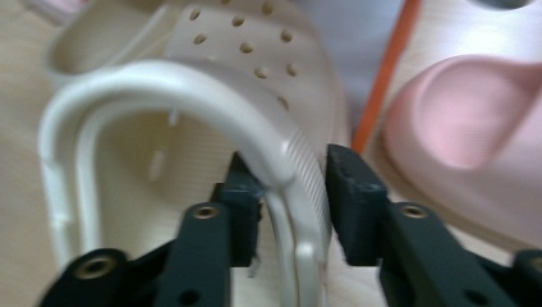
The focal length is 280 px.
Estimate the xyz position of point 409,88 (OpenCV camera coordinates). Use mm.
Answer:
(79, -36, 157)

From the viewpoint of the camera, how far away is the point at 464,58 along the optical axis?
0.529 ft

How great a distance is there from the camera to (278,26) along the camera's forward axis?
0.15 meters

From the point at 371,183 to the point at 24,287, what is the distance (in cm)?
21.4

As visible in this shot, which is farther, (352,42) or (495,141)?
(352,42)

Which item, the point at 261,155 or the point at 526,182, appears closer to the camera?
the point at 261,155

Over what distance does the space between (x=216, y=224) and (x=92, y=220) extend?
0.251ft

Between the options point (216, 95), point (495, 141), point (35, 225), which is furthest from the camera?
point (35, 225)

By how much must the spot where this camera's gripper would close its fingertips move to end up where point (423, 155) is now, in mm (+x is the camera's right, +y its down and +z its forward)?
(70, -5, 29)

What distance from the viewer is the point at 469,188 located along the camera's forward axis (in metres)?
0.13

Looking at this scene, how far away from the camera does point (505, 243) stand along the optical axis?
5.77 inches

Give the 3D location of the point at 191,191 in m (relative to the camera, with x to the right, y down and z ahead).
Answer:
(-0.050, 0.024, 0.175)

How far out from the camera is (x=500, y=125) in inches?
5.88

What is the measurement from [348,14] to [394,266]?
230mm

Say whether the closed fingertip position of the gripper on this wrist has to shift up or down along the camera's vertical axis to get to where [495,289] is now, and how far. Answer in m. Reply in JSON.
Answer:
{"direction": "down", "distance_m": 0.017}

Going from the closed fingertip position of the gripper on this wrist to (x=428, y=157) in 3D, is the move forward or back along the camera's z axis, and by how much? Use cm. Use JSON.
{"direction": "forward", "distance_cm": 2.8}

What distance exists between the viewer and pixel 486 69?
162 millimetres

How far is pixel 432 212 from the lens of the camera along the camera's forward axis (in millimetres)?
70

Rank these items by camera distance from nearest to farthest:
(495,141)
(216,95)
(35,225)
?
(216,95)
(495,141)
(35,225)

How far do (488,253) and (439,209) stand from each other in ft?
0.10

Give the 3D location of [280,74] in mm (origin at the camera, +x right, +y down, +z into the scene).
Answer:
(5, -36, 129)

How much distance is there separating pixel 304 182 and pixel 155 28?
0.500ft

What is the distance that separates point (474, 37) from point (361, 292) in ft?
0.71

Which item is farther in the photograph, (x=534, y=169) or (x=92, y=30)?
(x=92, y=30)

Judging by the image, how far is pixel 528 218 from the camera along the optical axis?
0.414 feet

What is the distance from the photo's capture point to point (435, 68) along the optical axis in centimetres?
15.8

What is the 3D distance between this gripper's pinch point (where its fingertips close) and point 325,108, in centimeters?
3.0
